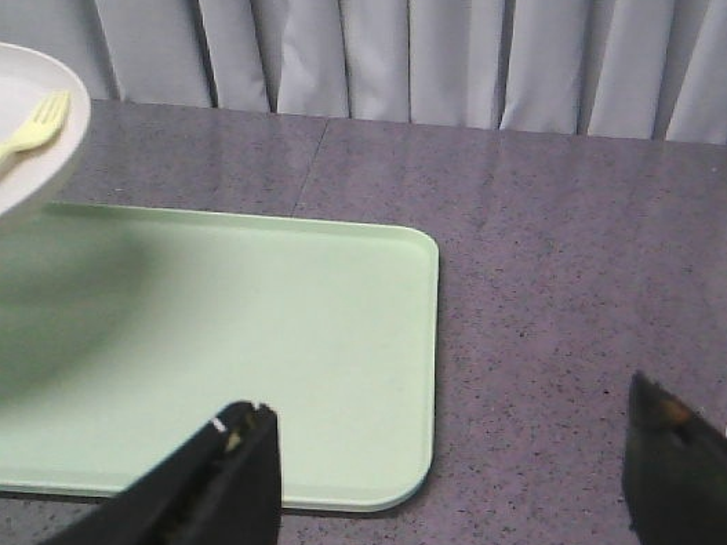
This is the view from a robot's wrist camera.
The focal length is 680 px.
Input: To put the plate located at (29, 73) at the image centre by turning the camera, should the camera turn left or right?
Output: Left.
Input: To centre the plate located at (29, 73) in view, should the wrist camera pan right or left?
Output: Left.
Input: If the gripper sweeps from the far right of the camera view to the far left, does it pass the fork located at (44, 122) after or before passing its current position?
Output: After.
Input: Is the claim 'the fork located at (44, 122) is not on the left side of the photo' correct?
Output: No.
